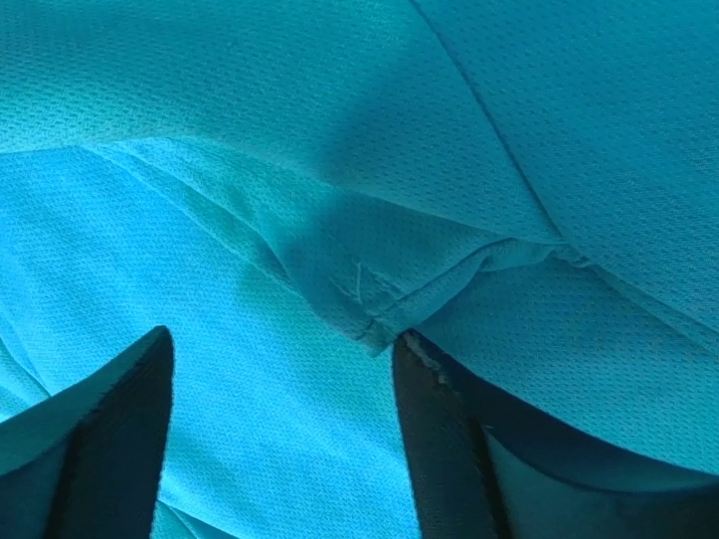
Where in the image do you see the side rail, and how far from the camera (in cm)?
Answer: I can't spot any side rail.
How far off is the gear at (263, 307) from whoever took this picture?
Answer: I can't tell, because I don't see any gear.
